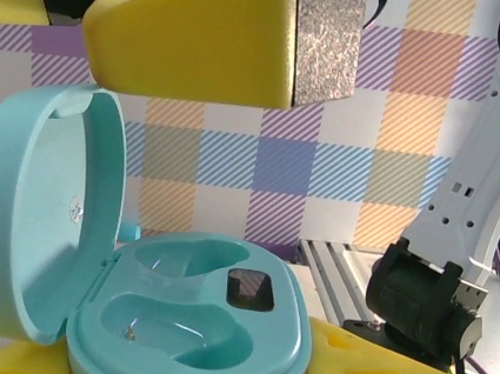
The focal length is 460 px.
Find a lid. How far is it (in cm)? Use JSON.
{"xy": [40, 207], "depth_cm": 8.1}
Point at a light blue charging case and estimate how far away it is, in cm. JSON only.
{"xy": [186, 328], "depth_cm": 7.5}
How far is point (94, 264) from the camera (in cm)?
9.6
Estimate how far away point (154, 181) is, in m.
0.736
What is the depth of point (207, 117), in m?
0.698
